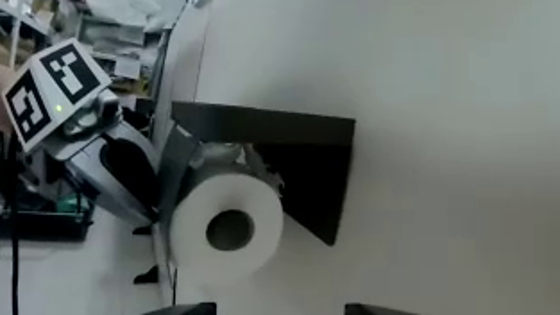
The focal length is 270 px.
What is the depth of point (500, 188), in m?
0.101
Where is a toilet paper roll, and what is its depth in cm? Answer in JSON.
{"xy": [226, 226], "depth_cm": 20.4}
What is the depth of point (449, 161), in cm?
12.5
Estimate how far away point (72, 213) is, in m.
1.517
